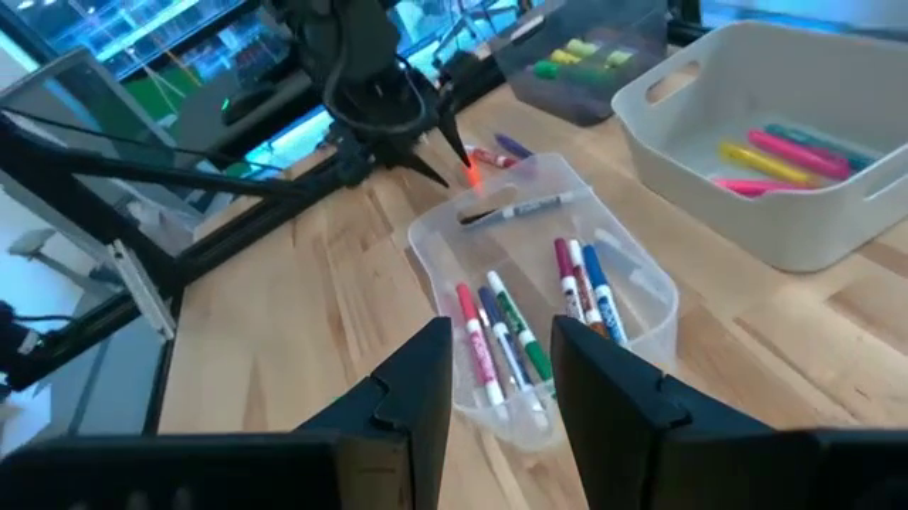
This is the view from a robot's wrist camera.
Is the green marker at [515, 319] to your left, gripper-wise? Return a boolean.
false
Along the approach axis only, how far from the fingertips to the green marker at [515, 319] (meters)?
0.226m
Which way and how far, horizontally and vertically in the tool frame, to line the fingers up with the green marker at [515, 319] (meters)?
0.030m right and 0.120m down
